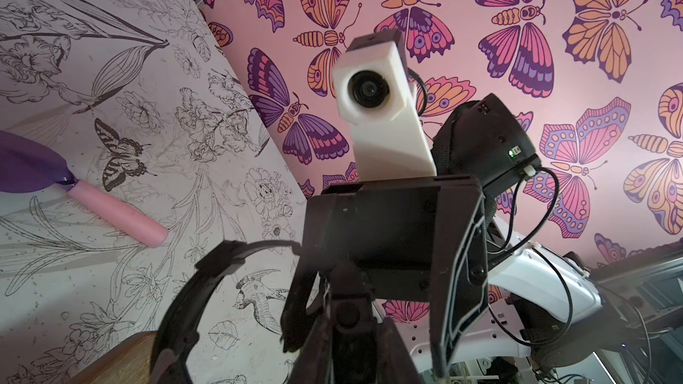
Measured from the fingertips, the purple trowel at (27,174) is 34 centimeters away.
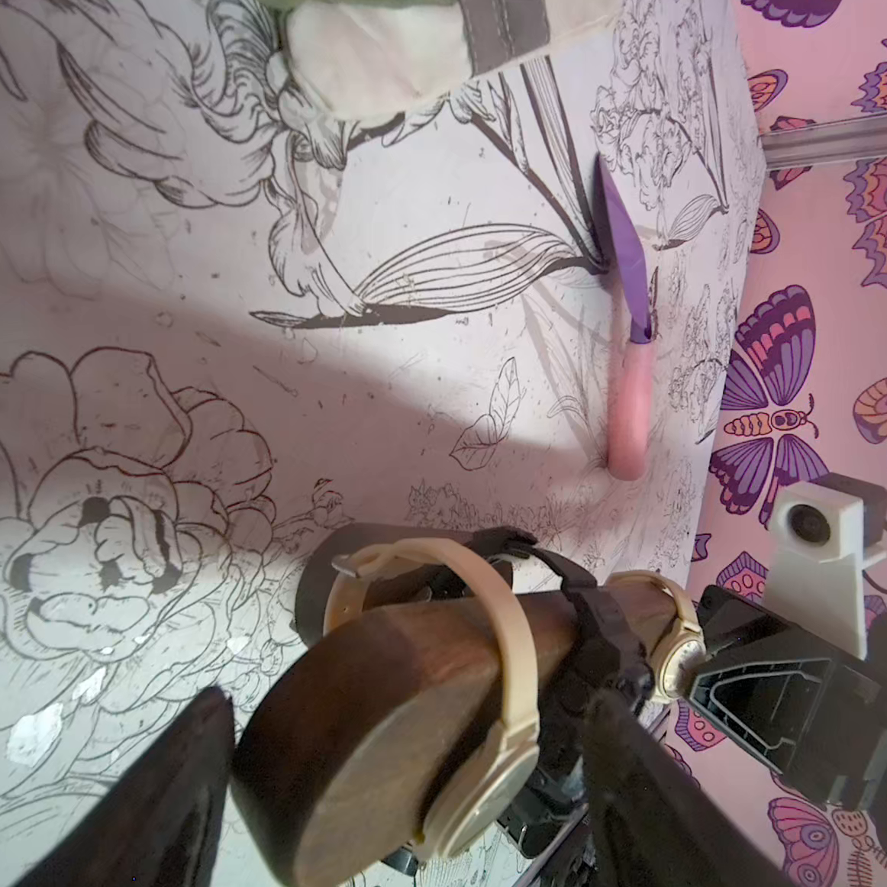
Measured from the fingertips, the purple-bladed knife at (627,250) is 29 centimeters away.
